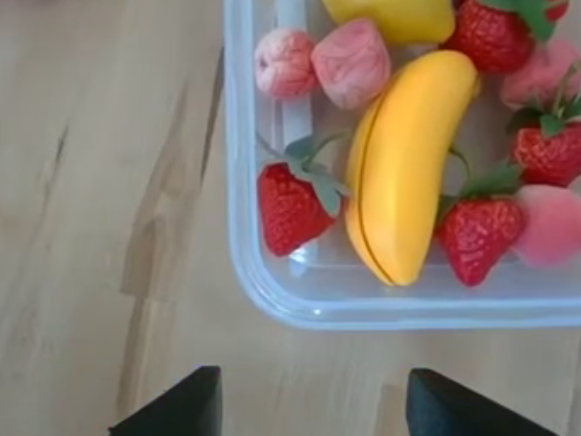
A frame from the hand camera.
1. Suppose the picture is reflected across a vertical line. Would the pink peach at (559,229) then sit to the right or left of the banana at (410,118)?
Left.
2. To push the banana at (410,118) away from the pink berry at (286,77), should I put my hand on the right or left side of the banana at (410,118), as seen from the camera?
Left.
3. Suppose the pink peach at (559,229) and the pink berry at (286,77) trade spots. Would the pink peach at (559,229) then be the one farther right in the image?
No.
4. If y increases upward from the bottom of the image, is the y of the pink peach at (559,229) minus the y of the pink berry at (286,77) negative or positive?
Negative.
